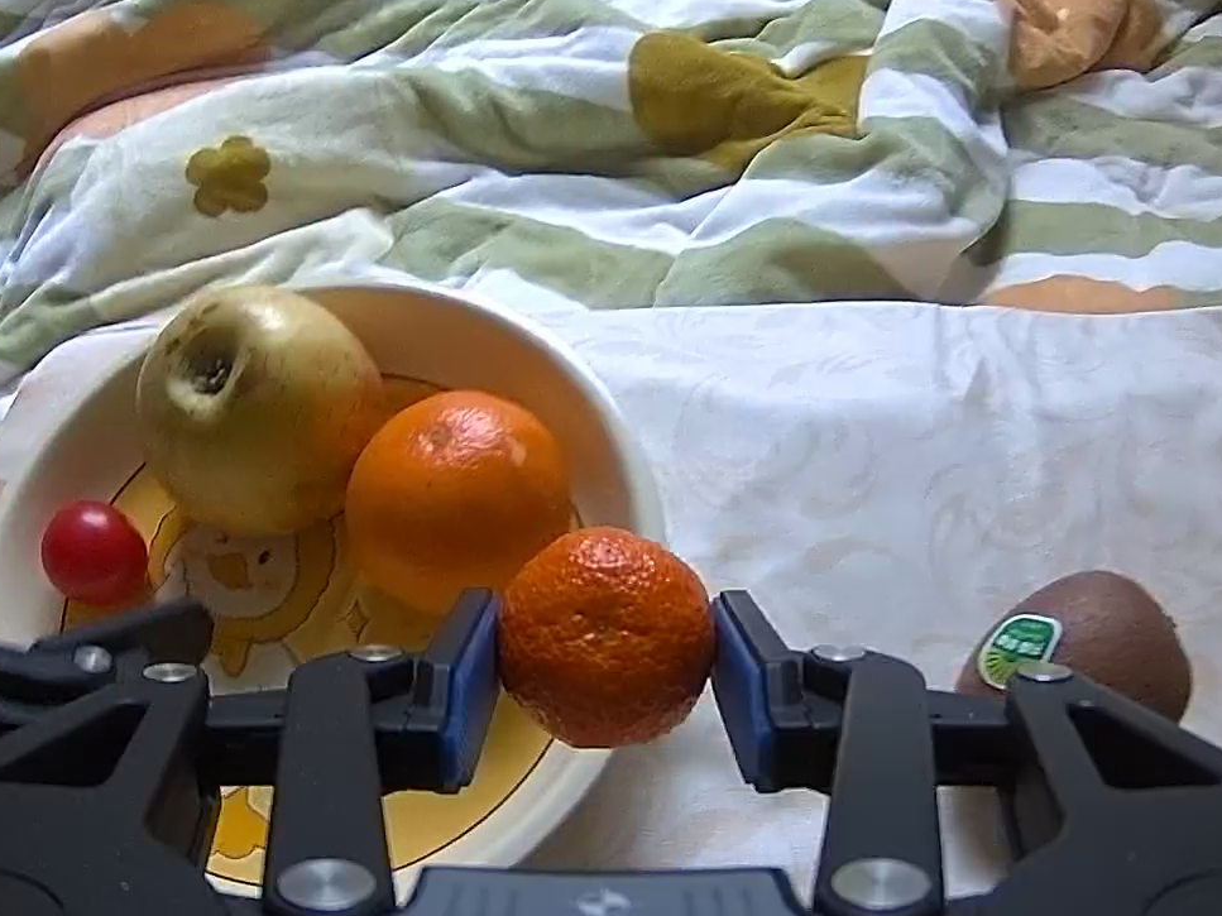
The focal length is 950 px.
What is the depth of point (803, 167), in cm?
55.5
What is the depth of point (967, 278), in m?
0.541
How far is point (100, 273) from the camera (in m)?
0.600
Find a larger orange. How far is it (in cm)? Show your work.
Position in the image: (459, 487)
Edges: (364, 576), (538, 420)
Size in pixels = √((538 − 364)² + (576 − 420)²) = 234 px
True size ≈ 5.8 cm
Distance from the camera = focal length × true size ÷ size in pixels = 950 × 5.8 ÷ 234 = 23.5 cm
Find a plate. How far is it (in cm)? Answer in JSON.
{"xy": [283, 602], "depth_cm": 24.7}
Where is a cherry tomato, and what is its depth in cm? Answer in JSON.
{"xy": [94, 556], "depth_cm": 23.4}
